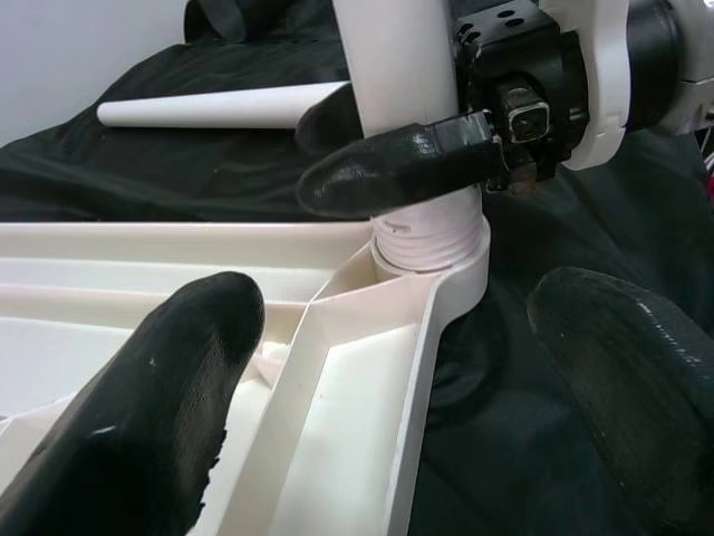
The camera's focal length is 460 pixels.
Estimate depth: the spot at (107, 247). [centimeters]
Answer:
29.3
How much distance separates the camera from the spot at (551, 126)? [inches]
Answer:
5.8
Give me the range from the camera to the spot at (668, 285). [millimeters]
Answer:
197
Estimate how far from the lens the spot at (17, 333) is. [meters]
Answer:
0.265
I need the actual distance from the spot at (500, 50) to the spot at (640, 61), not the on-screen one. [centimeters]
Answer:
4.7
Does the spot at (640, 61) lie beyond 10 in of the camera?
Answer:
No
